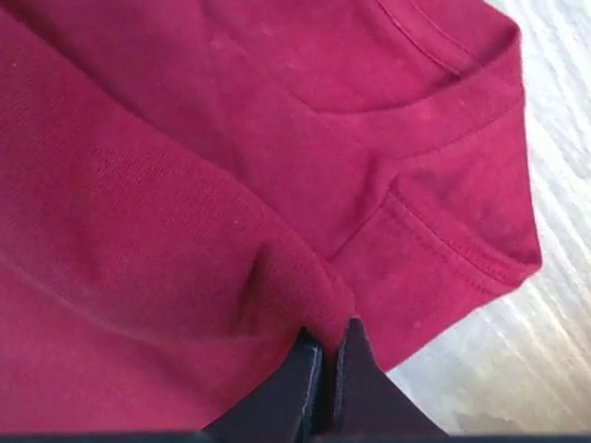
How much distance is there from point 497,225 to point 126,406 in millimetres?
155

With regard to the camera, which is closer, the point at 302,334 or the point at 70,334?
the point at 302,334

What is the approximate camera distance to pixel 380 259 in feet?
0.723

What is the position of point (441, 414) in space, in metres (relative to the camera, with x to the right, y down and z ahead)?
(0.064, 0.084, 0.245)

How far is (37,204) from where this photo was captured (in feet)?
0.598

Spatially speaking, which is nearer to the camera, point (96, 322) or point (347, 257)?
point (96, 322)

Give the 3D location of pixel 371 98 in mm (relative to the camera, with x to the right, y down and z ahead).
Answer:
(27, -44, 208)

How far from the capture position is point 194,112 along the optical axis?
201 mm

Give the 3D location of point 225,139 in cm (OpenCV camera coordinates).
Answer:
(-2.4, -2.8, 20.5)

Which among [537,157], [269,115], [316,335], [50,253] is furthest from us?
[537,157]

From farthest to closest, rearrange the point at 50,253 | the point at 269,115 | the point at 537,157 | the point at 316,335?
1. the point at 537,157
2. the point at 269,115
3. the point at 50,253
4. the point at 316,335

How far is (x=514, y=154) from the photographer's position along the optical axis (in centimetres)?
21.9

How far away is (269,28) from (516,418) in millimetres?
196

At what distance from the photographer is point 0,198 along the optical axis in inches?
7.10

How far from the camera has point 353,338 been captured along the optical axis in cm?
12.7

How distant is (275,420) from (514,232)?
17.0 centimetres

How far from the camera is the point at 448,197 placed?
218 millimetres

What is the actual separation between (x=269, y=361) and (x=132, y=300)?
0.174 feet

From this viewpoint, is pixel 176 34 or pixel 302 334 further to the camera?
pixel 176 34

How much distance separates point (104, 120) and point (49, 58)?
0.077 feet

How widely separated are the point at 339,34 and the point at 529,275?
12.3cm

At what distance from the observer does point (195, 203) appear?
0.182m

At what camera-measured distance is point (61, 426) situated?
8.26 inches
